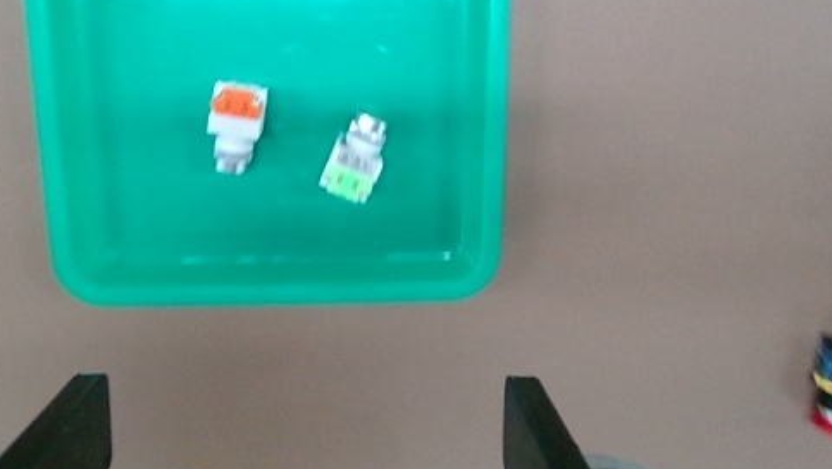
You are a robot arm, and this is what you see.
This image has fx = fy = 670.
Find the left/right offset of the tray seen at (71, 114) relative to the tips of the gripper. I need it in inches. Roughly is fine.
8 inches left
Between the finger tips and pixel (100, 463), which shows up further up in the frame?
the finger tips
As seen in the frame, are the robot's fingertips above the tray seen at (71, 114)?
no
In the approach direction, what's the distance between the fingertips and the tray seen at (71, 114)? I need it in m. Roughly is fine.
0.32 meters
